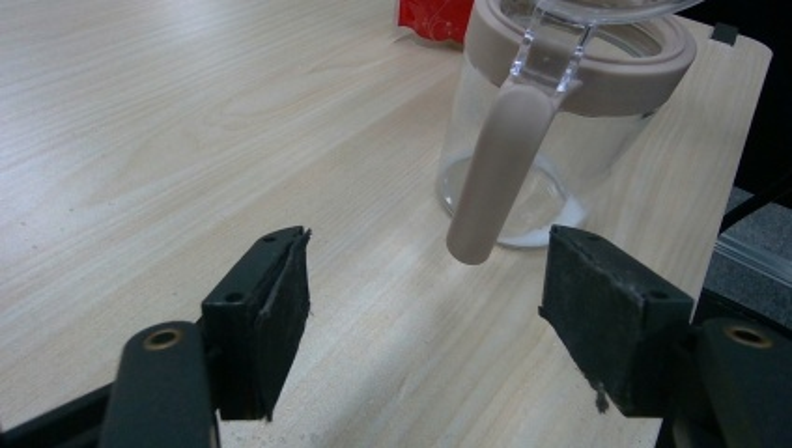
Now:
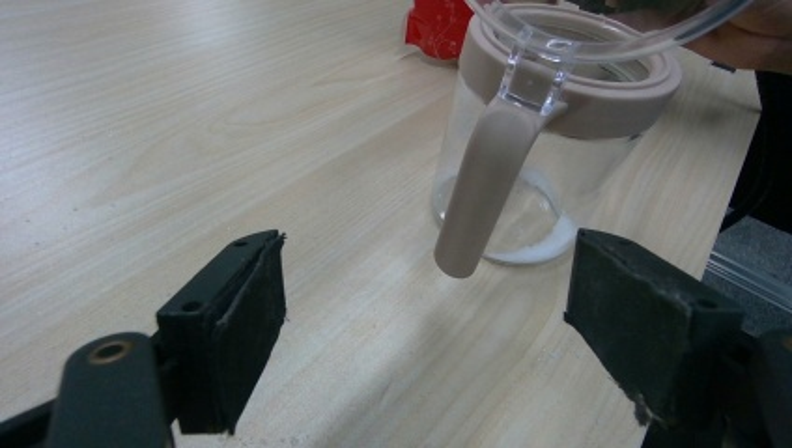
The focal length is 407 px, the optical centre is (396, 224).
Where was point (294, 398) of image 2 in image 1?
[310, 393]
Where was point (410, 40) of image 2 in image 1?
[403, 22]
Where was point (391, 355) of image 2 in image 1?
[406, 346]
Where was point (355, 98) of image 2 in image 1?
[353, 84]
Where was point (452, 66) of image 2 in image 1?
[448, 47]
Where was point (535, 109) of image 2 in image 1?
[552, 87]
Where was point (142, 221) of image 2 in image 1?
[142, 219]
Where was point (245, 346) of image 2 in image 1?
on the gripper
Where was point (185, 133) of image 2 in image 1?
[180, 126]
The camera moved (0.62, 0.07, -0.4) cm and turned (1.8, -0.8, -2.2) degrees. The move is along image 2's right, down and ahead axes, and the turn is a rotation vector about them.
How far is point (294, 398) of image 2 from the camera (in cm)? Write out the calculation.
In image 1: (310, 393)
Lens distortion: small
Corrected for the turn = (310, 393) rotated by (-1.8, 0.8, 2.2) degrees = (308, 404)
Parallax in x = 308 − 294 = 14 px
Pixels from centre = 308 − 396 = -88 px
Depth = (focal length × move right − pixels from centre × move ahead) / parallax = (407 × 0.62 − (-88) × (-0.4)) / 14 = (252.34 − 35.2) / 14 = 217.14 / 14 = 15.5 cm
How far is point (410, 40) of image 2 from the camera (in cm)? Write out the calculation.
In image 1: (403, 22)
Lens distortion: small
Corrected for the turn = (403, 22) rotated by (-1.8, 0.8, 2.2) degrees = (416, 38)
Parallax in x = 416 − 410 = 6 px, too small to triangulate
Depth by eye ≈ 32.5 cm
